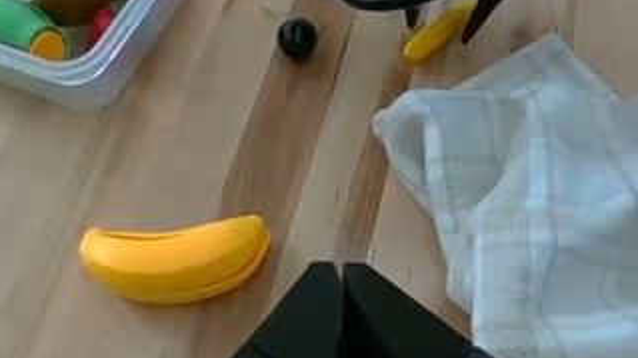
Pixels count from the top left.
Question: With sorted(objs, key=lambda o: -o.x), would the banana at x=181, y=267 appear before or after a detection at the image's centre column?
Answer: after

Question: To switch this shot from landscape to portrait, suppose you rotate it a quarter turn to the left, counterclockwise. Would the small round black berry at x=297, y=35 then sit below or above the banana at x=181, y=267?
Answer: above

